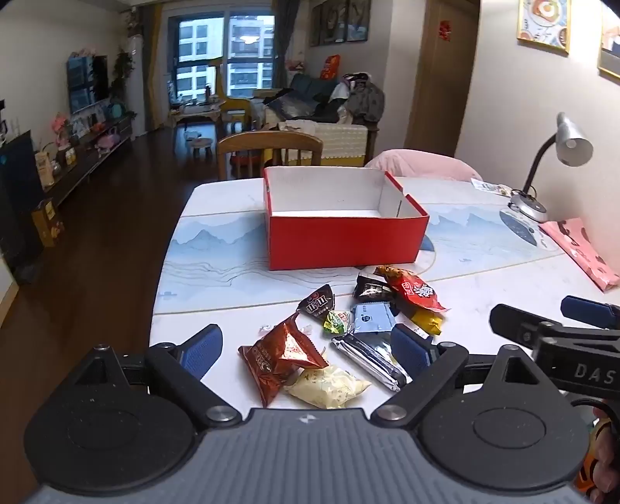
How long would a straight line from the brown foil pack at 281,355 to the light blue pack at 374,318 be? Use inches. Just the number. 6
How long would a straight line from the pale yellow pack at 329,388 to the empty red box at 341,240 be? Use inches. Just the number. 10
How long would a straight line from the pink-covered chair at 422,165 to point 195,230 be? Use inches. Just the number. 35
How long would a straight line from point 384,220 to the silver bar at 368,359 be? Use inches. Just the number. 9
How long would a straight line from the wooden chair at 270,140 to the red pack at 417,289 be? Use inches. Just the number. 38
